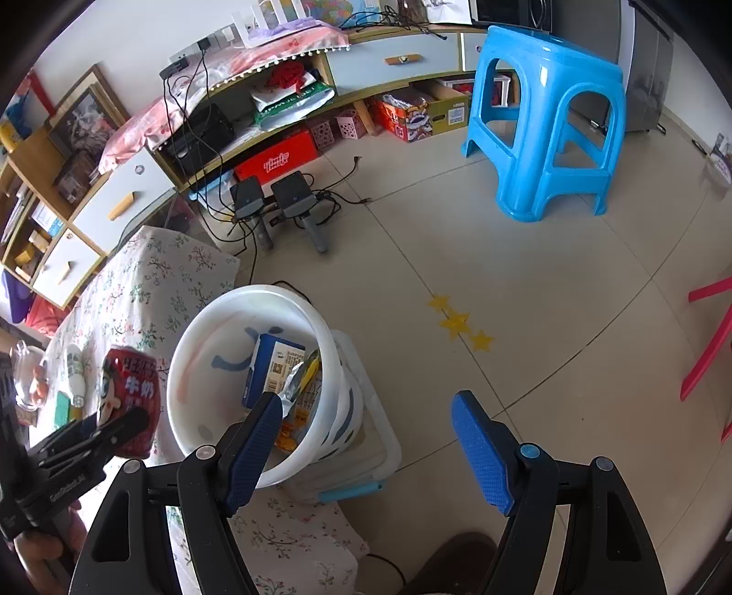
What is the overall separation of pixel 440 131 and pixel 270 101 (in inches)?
22.75

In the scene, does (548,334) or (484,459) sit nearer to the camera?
(484,459)

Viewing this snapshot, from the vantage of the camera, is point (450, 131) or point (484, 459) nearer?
point (484, 459)

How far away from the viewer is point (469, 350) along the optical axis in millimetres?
512

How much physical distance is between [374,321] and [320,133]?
0.73 metres

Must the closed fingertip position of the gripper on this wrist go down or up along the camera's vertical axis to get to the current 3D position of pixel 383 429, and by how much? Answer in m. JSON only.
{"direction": "down", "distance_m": 0.109}

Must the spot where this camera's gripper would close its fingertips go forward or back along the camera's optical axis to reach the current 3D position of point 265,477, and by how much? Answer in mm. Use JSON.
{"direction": "forward", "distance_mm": 57}

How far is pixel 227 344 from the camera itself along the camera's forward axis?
307 millimetres

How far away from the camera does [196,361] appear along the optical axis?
27.1 cm

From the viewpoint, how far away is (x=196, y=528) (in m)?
0.04

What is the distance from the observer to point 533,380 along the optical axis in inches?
18.18

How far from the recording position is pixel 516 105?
2.877 ft

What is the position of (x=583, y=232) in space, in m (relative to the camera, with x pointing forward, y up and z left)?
(0.562, 0.240, -0.575)

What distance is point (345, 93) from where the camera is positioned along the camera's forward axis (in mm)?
651

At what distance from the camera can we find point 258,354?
0.32 meters

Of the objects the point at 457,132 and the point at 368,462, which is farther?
the point at 457,132

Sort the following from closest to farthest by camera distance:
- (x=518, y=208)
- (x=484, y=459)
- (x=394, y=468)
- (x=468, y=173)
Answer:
1. (x=484, y=459)
2. (x=394, y=468)
3. (x=518, y=208)
4. (x=468, y=173)

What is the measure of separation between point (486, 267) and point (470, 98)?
0.72 m

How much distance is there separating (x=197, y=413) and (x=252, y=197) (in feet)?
2.00

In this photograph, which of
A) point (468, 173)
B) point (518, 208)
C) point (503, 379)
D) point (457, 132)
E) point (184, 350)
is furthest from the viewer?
point (457, 132)

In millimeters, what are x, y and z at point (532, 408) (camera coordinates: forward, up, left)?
(442, -159, -306)

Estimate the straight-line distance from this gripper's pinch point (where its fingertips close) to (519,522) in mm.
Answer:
91

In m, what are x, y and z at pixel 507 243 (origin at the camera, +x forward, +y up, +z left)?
(0.592, 0.187, -0.330)

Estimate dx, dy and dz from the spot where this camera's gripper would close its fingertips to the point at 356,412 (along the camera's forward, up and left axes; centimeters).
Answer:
(20.0, -7.2, 1.5)

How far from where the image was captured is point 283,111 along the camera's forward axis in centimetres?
60.9

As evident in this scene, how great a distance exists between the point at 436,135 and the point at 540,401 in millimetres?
892

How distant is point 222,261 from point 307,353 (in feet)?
1.00
